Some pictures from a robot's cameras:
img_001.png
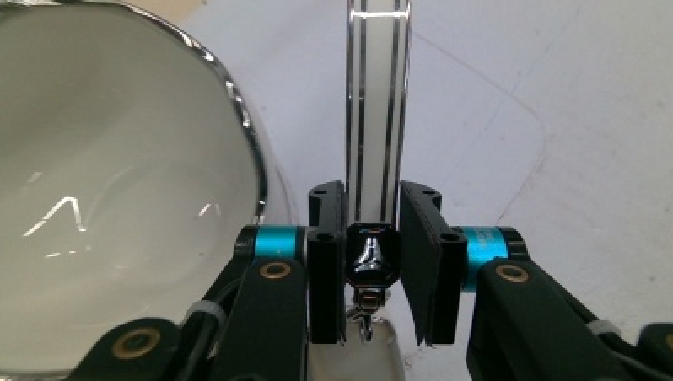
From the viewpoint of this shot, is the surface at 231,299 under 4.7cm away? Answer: no
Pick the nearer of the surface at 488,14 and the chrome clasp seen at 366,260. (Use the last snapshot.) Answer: the chrome clasp seen at 366,260
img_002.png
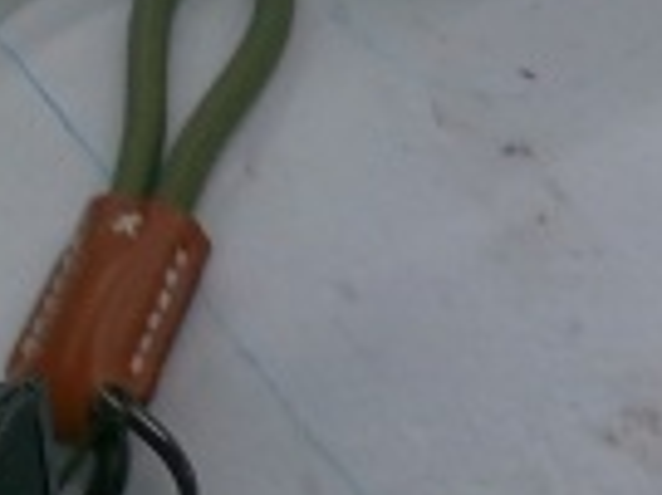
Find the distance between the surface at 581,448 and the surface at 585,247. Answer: 3.6cm
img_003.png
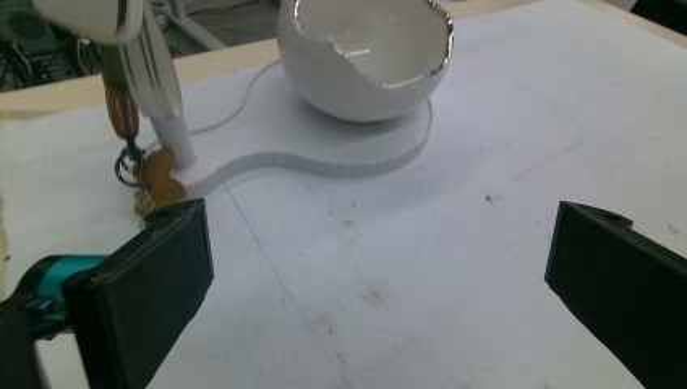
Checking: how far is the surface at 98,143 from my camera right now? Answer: 27.1cm
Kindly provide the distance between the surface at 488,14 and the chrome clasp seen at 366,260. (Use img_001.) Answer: 23.0cm
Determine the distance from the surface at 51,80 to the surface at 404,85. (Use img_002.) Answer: 6.2cm
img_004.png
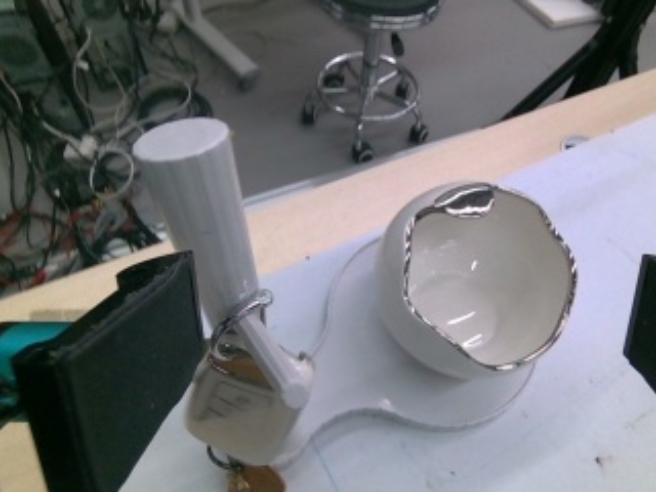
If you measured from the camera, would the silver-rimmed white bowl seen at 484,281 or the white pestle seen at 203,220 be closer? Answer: the white pestle
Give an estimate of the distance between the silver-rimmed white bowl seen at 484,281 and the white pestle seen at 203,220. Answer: 28.0cm
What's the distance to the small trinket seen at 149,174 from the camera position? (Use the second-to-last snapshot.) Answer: 22.4cm
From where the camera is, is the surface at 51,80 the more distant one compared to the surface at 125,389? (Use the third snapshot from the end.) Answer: yes
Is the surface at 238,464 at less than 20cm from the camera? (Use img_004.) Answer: no
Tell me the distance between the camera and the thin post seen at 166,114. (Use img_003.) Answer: 21.4cm
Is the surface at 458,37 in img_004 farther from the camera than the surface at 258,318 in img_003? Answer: yes
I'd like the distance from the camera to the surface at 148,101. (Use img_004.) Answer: 150.6cm
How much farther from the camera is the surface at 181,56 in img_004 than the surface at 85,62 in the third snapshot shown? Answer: 38.5cm
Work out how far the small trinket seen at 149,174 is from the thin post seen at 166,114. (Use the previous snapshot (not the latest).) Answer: 4.1cm
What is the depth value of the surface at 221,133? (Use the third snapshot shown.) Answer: 27.3cm
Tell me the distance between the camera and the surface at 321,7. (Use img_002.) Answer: 20.6cm
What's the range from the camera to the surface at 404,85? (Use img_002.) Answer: 19.7cm
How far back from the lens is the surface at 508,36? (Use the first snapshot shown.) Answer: 25.2cm
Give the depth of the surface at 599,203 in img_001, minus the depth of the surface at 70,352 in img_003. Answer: 3.5cm
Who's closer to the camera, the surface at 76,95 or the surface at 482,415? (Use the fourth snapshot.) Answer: the surface at 482,415
